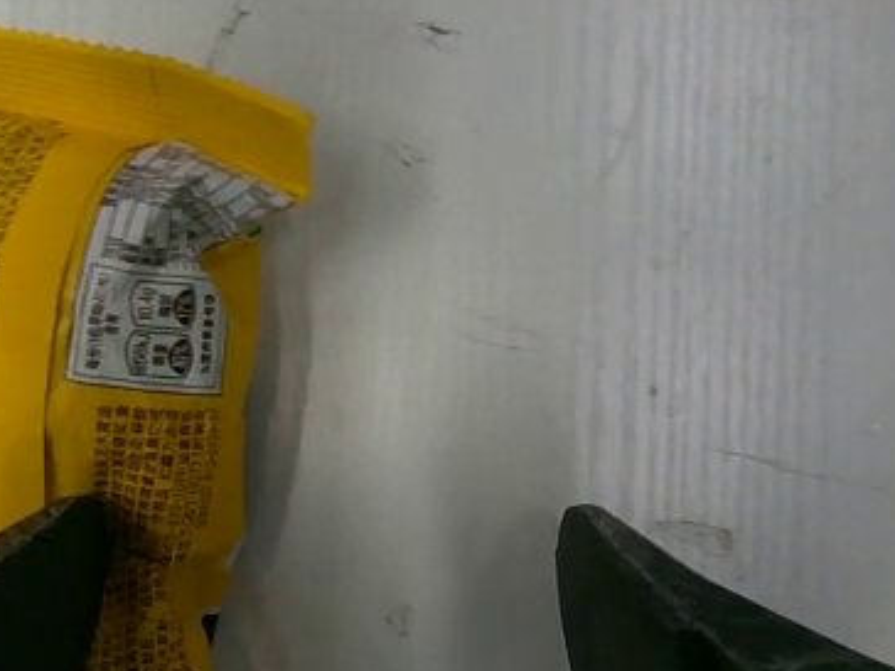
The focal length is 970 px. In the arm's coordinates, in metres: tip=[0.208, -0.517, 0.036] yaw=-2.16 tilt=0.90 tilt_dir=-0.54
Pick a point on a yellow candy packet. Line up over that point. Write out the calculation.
Yellow candy packet: at (124, 173)
Going straight down, the gripper lands at: (335, 516)
Error right in the picture ≈ -0.028 m
Error up in the picture ≈ 0.051 m
Picture right, in the arm's axes = (cos(yaw), sin(yaw)) = (cos(-2.16), sin(-2.16)) = (-0.556, -0.831)
Picture up, in the arm's axes = (-sin(yaw), cos(yaw)) = (0.831, -0.556)
Move = error right × picture right + error up × picture up = -0.028 × (-0.556, -0.831) + 0.051 × (0.831, -0.556) = (0.058, -0.005) m
Goal = tip + move = (0.208, -0.517) + (0.058, -0.005) = (0.266, -0.522) m
Distance to move = √(0.058² + (-0.005)²) = 0.058 m
Lined up to begin with (within 0.02 m)? 0.058 ≥ 0.02, so no
